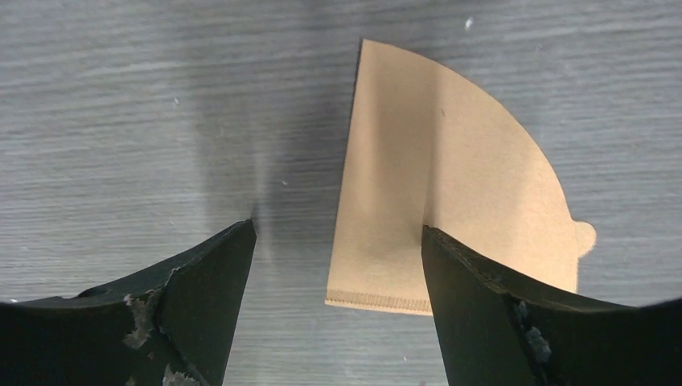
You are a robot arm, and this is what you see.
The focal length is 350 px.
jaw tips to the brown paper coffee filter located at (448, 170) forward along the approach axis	16 millimeters
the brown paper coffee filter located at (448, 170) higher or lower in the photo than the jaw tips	Higher
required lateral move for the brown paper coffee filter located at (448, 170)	Right
